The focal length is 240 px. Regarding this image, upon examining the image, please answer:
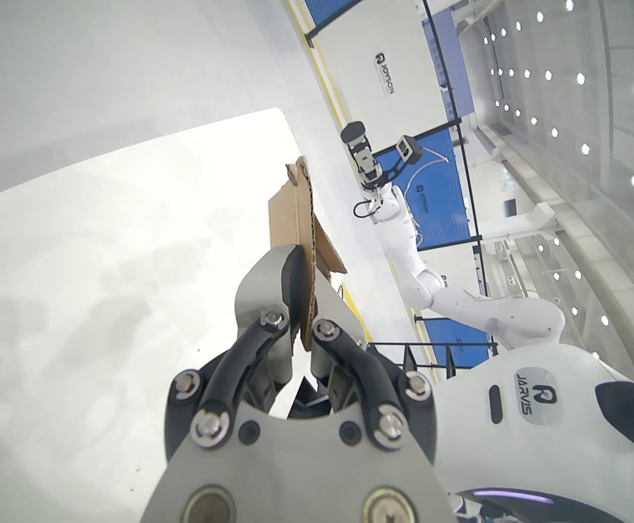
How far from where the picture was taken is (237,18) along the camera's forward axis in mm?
1567

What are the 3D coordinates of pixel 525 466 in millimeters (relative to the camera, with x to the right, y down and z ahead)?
(324, 293, 306)

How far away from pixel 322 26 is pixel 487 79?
353.9 cm

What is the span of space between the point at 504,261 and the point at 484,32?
405.0 cm

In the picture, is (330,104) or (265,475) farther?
(330,104)

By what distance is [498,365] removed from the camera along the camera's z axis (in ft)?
1.446

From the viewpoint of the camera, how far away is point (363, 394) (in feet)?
0.223

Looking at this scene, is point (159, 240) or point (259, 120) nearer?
point (159, 240)

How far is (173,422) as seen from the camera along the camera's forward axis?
0.205 ft

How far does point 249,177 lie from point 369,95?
2815 mm

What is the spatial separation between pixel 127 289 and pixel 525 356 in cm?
66.5

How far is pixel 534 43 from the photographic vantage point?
3.067 meters

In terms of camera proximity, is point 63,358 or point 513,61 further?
point 513,61

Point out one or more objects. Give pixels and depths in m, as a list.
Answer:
- carton (296,207): 0.135 m

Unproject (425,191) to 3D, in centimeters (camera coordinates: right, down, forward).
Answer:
(154.0, -93.6, 295.8)

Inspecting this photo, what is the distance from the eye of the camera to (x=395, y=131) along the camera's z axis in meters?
2.703

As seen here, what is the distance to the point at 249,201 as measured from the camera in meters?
0.531

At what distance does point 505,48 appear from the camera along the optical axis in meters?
3.537
